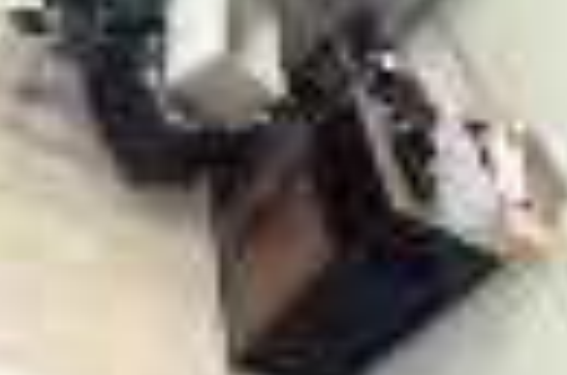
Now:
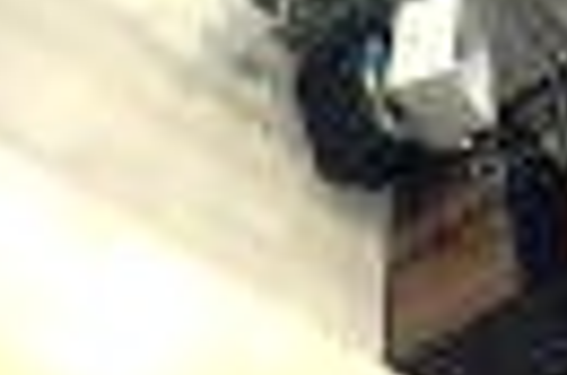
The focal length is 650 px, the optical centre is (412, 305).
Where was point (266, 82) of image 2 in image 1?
[54, 104]
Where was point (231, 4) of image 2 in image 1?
[2, 35]
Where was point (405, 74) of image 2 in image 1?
[181, 65]
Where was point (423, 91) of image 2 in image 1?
[202, 79]
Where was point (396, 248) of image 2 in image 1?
[221, 238]
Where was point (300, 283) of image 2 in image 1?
[131, 303]
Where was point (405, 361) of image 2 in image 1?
[253, 354]
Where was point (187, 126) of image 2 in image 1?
out of view
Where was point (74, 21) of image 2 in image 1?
out of view
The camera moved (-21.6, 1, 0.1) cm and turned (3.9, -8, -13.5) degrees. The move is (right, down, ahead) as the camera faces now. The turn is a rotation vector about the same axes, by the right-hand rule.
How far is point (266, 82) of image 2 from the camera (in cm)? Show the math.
Same point in image 1: (54, 104)
Lens distortion: too large to triangulate
Estimated depth ≈ 203.3 cm
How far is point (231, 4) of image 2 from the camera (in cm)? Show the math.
Same point in image 1: (2, 35)
Lens distortion: too large to triangulate
Estimated depth ≈ 207.6 cm
